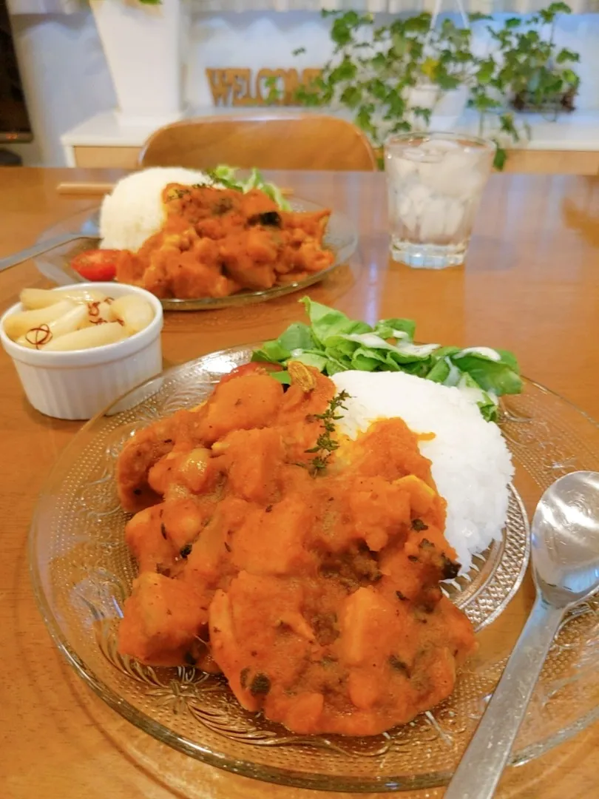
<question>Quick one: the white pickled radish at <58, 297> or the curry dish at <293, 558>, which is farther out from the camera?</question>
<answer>Given the curry dish at <293, 558> and the white pickled radish at <58, 297>, the farther one from the lens is the white pickled radish.</answer>
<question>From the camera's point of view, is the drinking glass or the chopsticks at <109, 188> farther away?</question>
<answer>From the camera's viewpoint, the farther of the chopsticks at <109, 188> and the drinking glass is the chopsticks.</answer>
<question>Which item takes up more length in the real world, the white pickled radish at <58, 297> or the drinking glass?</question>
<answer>Of the two objects, the white pickled radish at <58, 297> and the drinking glass, the larger is the drinking glass.</answer>
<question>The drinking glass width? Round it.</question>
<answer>The true width of the drinking glass is 6 centimeters.</answer>
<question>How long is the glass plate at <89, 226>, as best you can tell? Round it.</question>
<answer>The real-world length of the glass plate at <89, 226> comes to approximately 22 centimeters.</answer>
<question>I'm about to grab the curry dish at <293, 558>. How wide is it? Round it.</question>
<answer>In reality, the curry dish at <293, 558> is 15 centimeters wide.</answer>
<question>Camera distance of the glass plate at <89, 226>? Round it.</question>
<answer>From the lens, the glass plate at <89, 226> is about 75 centimeters away.</answer>
